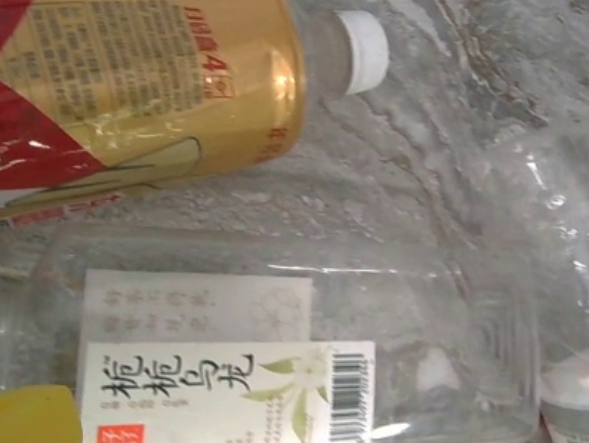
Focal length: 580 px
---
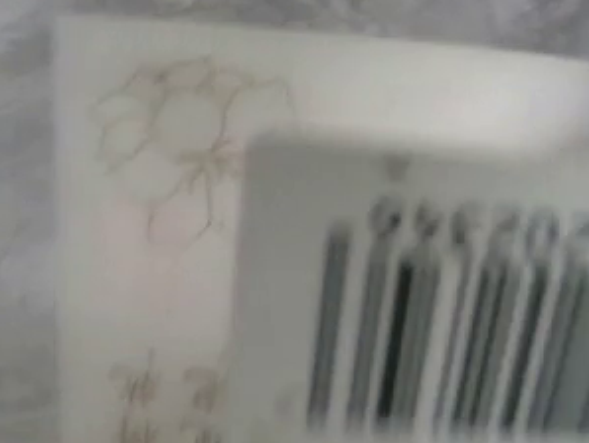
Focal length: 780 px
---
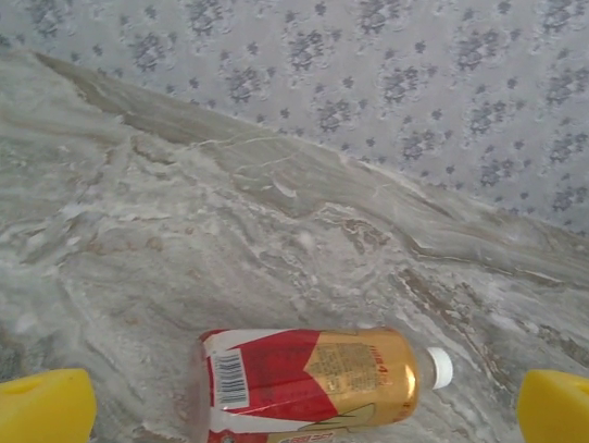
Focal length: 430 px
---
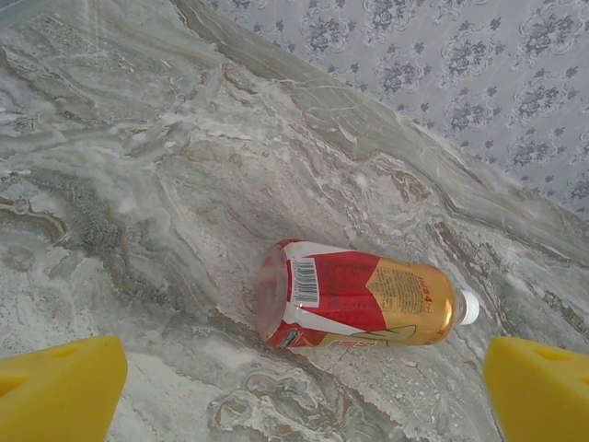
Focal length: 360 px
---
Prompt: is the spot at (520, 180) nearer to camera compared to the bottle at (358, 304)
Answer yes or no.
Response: no

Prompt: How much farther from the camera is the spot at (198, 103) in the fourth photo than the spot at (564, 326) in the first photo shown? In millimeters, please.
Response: 145mm

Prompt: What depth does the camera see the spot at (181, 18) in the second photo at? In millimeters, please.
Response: approx. 380mm

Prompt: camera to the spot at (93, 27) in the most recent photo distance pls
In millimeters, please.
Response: approx. 364mm

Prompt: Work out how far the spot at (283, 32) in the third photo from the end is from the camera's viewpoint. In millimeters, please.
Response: approx. 374mm

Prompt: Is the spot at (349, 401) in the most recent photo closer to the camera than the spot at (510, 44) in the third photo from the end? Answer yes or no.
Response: yes

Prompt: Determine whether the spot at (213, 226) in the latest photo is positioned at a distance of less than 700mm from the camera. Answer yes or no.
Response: yes

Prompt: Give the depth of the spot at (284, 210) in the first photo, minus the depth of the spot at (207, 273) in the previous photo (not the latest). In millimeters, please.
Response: -122mm

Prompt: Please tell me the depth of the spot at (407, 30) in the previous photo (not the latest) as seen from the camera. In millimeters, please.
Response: approx. 457mm

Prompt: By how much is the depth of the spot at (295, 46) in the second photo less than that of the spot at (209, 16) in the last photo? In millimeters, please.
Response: 86mm

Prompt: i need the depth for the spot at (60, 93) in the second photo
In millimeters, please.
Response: approx. 352mm

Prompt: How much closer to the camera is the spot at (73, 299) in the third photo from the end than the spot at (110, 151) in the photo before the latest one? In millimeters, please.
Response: 125mm

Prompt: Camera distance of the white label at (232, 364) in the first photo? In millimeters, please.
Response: approx. 161mm

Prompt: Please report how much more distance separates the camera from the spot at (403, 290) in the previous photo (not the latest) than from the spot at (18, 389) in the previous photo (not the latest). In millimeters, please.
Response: approx. 327mm

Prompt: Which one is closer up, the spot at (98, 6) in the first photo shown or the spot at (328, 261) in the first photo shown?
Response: the spot at (98, 6) in the first photo shown

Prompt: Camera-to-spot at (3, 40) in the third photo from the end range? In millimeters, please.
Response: approx. 372mm

